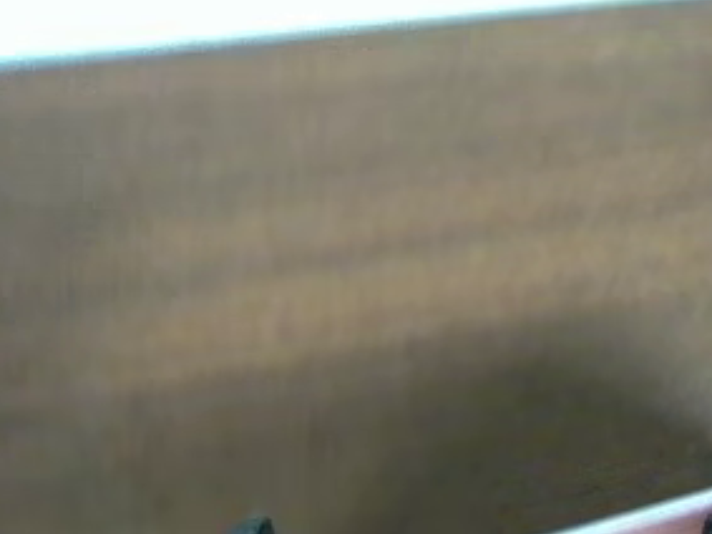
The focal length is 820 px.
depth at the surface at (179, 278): 31.7 cm
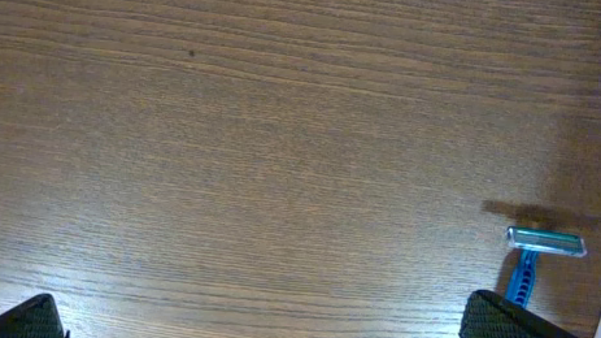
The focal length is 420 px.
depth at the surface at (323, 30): 24.6 cm
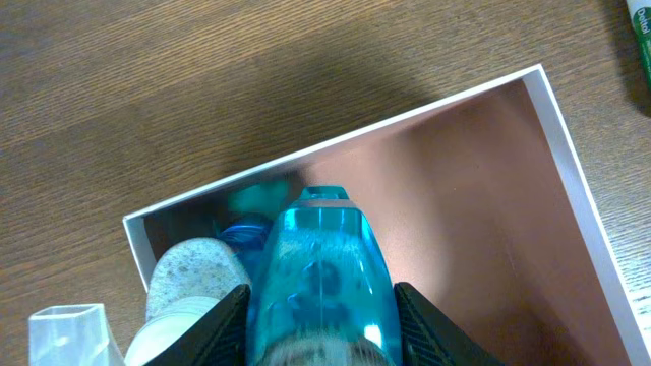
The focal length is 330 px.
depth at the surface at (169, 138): 23.7 cm
